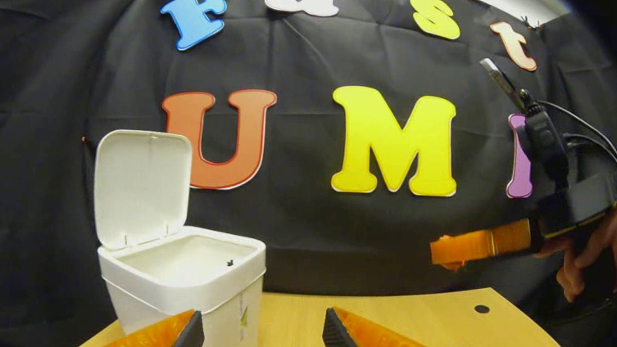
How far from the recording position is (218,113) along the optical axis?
64.9 cm

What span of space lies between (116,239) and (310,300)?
0.563 metres

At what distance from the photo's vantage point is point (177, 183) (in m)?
0.421

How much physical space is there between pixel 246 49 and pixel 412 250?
2.593 ft

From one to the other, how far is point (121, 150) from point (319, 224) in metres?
0.483

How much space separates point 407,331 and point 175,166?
0.679 metres

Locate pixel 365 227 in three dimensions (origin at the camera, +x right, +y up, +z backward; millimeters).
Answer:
(146, -150, -641)

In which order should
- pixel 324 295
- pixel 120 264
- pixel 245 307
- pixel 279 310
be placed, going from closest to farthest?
pixel 120 264 → pixel 245 307 → pixel 279 310 → pixel 324 295

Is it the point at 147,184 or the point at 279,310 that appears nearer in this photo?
the point at 147,184

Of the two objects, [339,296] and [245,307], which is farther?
[339,296]

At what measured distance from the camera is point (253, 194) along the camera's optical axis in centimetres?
63.6

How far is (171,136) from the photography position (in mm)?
391

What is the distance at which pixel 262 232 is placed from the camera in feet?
2.072

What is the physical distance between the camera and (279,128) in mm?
648

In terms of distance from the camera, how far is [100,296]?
557 millimetres

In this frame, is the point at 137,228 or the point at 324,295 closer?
the point at 137,228

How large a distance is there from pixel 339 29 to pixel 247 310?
0.812 m

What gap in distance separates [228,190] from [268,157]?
138 mm

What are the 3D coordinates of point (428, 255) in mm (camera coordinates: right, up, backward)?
(350, -250, -660)

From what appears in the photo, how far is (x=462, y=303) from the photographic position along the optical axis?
629 mm

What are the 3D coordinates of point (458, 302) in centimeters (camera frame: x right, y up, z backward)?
(49.8, -43.0, -63.7)

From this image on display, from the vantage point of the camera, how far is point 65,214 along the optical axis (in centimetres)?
50.5

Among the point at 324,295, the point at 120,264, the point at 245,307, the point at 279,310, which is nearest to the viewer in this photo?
the point at 120,264
